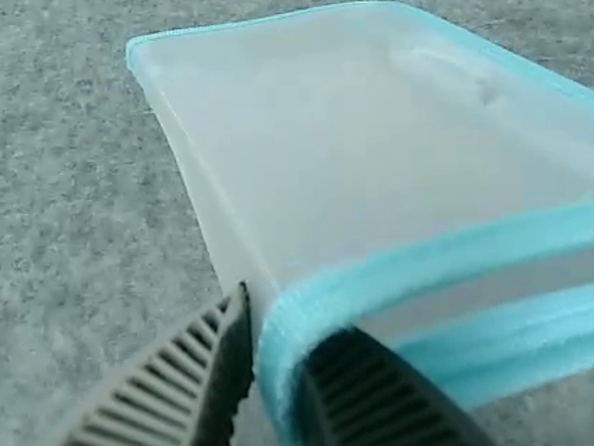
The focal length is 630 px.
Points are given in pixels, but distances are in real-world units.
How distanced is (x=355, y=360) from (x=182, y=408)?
0.030 metres

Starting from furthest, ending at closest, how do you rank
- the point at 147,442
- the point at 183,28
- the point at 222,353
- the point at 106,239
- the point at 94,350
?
the point at 183,28, the point at 106,239, the point at 94,350, the point at 222,353, the point at 147,442

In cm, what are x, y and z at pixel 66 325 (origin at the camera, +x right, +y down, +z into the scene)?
(-7.9, 3.5, 22.1)

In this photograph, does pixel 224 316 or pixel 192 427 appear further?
pixel 224 316

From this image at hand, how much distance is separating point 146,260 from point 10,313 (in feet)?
0.159

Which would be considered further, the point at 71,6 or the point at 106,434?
the point at 71,6

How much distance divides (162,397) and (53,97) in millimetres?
220

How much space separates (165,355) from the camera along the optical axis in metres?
0.106

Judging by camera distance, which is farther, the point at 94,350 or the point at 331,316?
the point at 94,350

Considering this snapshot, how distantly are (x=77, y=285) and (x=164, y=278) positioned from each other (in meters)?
0.031

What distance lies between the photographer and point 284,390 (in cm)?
11.1

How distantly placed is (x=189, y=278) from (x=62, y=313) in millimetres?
44

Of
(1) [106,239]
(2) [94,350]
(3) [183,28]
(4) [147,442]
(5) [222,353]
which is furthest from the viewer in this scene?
(3) [183,28]

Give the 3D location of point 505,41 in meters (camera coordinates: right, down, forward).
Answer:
(0.099, -0.086, 0.293)

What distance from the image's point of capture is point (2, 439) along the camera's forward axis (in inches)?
7.93

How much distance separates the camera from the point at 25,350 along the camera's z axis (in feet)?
0.712

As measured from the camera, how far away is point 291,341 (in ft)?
0.356

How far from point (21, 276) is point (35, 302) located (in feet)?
0.043

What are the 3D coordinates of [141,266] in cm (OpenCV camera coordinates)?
(-5.6, 1.6, 23.2)

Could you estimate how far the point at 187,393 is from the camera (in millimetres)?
97

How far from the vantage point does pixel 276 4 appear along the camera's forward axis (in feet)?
1.031

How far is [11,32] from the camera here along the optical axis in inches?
12.13

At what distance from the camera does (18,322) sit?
0.731 feet
